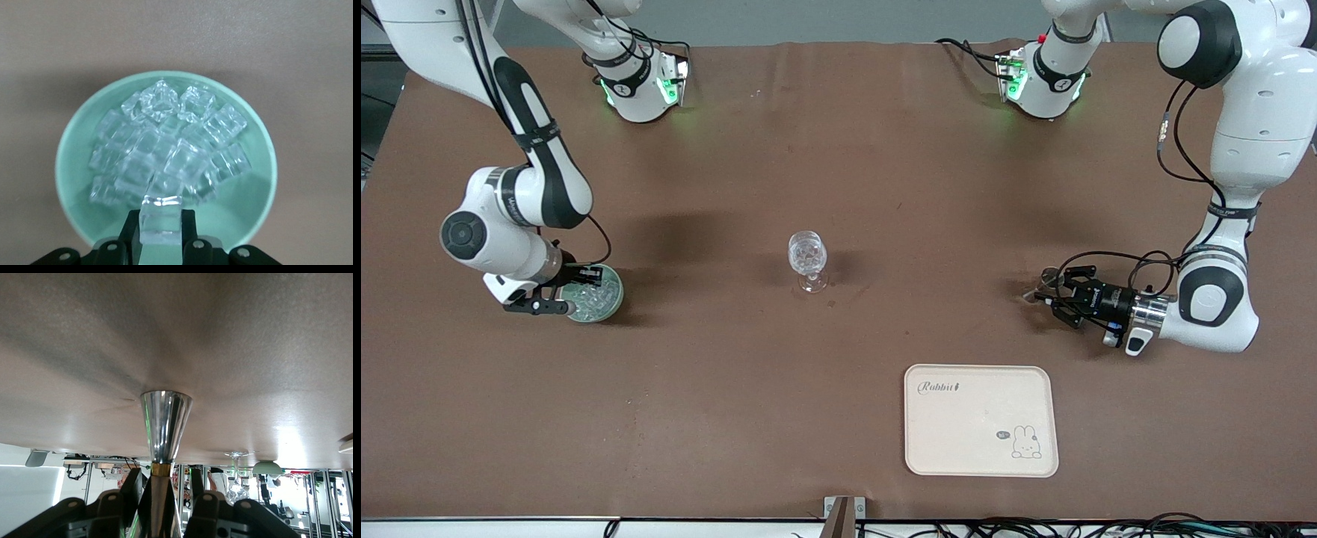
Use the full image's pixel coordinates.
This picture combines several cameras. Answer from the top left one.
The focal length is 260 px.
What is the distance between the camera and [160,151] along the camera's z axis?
0.18 meters

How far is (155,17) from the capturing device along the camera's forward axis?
18.3 centimetres

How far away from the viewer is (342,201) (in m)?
0.22

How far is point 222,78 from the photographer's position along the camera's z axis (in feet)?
0.64

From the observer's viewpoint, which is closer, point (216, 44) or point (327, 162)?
point (216, 44)

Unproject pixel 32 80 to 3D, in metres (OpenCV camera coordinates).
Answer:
(-0.108, -0.039, 0.196)

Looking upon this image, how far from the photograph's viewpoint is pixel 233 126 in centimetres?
16.5

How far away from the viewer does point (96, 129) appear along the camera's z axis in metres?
0.17

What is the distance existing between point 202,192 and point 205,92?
0.241 feet

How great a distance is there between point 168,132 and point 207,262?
0.09 meters

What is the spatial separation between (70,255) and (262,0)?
19.0 cm

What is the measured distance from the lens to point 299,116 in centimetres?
20.2

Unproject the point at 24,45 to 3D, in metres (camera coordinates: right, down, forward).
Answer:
(-0.110, -0.063, 0.189)

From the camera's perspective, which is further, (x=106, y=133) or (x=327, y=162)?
(x=327, y=162)

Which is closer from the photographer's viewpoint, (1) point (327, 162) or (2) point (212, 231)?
(2) point (212, 231)

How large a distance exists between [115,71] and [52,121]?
0.06m

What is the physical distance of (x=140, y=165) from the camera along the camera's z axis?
18.0cm
